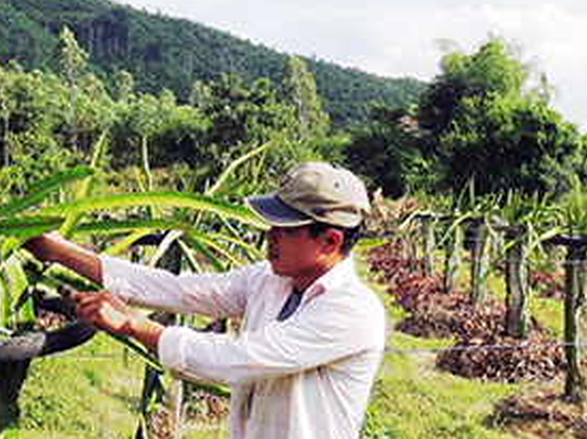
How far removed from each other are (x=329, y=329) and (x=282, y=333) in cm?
10

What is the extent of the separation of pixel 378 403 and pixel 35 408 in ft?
8.38

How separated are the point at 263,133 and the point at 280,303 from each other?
28.6m

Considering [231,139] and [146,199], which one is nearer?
[146,199]

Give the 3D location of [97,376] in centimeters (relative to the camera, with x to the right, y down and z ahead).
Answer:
(-157, 125, 572)

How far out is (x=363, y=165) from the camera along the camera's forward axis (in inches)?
1297

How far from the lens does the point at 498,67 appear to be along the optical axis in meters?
31.0

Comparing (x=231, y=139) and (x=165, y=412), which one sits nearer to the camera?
(x=165, y=412)

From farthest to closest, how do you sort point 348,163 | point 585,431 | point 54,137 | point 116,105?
1. point 116,105
2. point 54,137
3. point 348,163
4. point 585,431

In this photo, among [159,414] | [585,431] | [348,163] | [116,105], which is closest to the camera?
[159,414]

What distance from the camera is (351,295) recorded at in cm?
164

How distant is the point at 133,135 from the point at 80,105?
1481 cm

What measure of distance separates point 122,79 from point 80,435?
242 feet

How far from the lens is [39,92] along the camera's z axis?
42306 mm

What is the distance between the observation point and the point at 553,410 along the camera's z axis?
216 inches

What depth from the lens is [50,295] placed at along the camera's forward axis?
1.44 m

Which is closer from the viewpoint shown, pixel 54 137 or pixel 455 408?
pixel 455 408

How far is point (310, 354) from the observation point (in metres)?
1.56

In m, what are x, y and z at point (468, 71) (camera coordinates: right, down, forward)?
(6.92, -5.92, 30.71)

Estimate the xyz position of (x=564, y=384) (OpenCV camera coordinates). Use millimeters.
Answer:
(2164, 1339, 6118)

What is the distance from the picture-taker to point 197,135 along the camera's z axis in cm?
3597

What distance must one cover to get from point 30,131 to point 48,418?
3867 cm

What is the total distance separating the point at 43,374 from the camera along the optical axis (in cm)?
536
